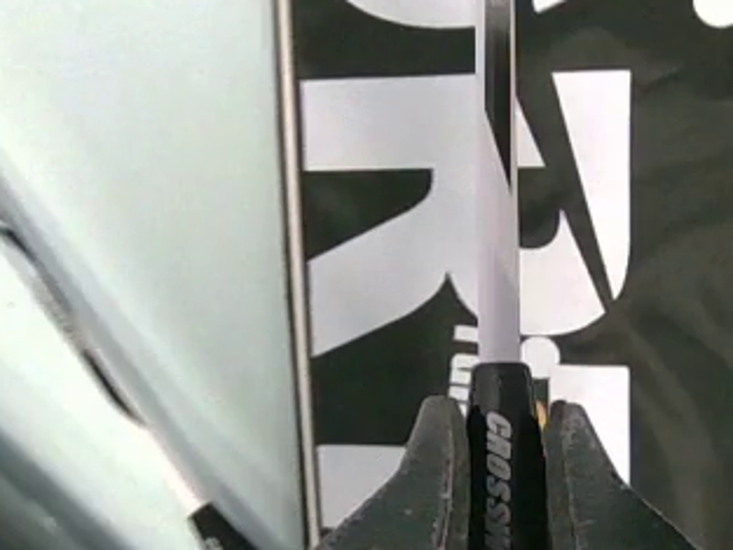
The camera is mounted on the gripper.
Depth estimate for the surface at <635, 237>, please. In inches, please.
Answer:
10.6 inches
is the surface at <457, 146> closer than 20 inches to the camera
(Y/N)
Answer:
Y
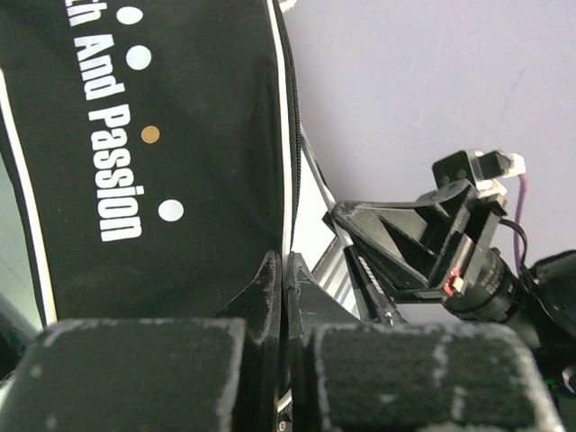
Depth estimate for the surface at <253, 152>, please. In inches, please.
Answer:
6.3 inches
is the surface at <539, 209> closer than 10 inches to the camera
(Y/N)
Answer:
N
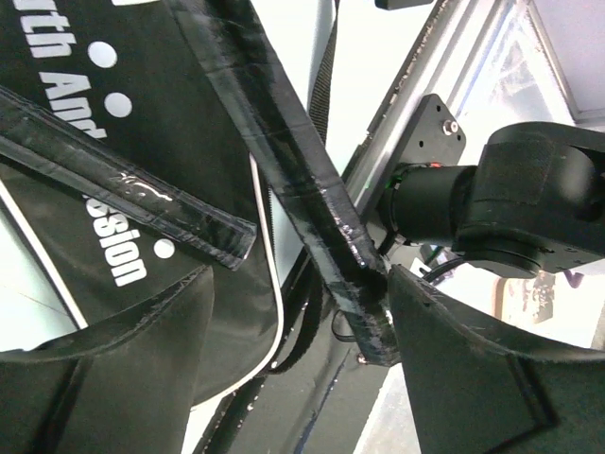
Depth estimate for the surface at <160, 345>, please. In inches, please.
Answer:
3.6 inches
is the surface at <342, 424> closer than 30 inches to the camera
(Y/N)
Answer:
Y
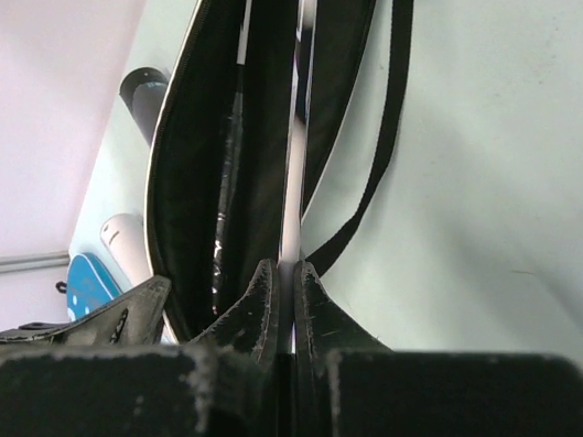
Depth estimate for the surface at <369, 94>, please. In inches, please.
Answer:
14.1 inches
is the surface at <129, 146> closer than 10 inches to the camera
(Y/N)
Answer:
N
